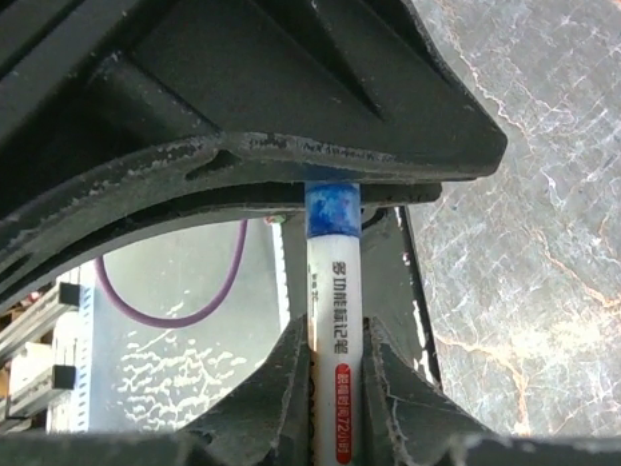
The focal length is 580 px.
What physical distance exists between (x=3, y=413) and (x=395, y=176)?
833mm

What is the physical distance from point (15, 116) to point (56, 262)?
36 millimetres

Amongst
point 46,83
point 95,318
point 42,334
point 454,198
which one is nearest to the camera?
point 46,83

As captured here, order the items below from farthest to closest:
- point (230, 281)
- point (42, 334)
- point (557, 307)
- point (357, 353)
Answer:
point (42, 334)
point (230, 281)
point (557, 307)
point (357, 353)

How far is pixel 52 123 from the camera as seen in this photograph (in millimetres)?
83

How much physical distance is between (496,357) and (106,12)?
283mm

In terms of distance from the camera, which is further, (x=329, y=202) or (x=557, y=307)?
(x=557, y=307)

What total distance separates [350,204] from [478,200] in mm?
245

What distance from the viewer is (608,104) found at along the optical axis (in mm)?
302

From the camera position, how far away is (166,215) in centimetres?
11.7

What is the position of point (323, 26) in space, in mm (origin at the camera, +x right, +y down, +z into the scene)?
(3, -38, 108)

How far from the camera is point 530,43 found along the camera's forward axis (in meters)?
0.348

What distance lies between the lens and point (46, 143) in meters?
0.084

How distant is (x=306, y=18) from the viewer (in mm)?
108

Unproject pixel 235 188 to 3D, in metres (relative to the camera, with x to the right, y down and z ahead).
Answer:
(-0.016, -0.009, 0.125)

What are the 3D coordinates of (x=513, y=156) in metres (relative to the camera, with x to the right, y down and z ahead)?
(0.121, -0.045, 0.337)

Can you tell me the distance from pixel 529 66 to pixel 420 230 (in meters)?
0.120

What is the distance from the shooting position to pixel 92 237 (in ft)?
0.354

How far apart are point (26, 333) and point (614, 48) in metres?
0.789

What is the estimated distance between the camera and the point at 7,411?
2.551 ft

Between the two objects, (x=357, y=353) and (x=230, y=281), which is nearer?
(x=357, y=353)

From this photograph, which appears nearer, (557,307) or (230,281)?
(557,307)

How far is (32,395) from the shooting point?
727 mm
